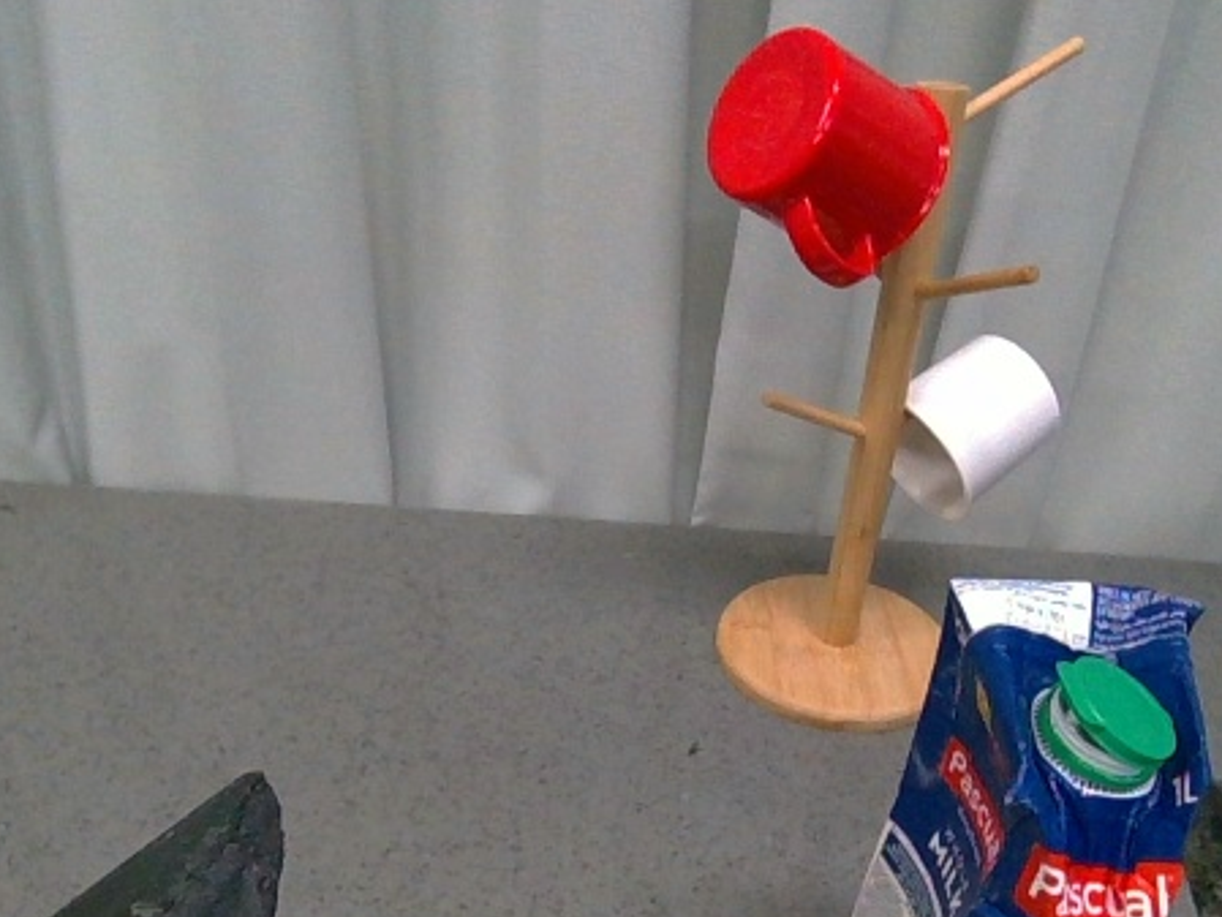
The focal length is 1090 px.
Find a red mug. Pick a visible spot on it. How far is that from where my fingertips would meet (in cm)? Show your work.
Where the fingertips would meet: pixel (735, 815), depth ≈ 10.2 cm
Red mug: pixel (823, 145), depth ≈ 39.2 cm
Forward = object depth − fingertip depth = 39.2 − 10.2 = 29.0 cm
Right of the fingertips ≈ 6.2 cm
Down from the fingertips ≈ -19.0 cm
Straight-line distance = √(forward² + right² + down²) = √(29.0² + 6.2² + (-19.0)²) = 35.2 cm
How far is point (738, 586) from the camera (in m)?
0.664
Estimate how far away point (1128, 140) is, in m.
0.571
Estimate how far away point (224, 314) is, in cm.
65.7
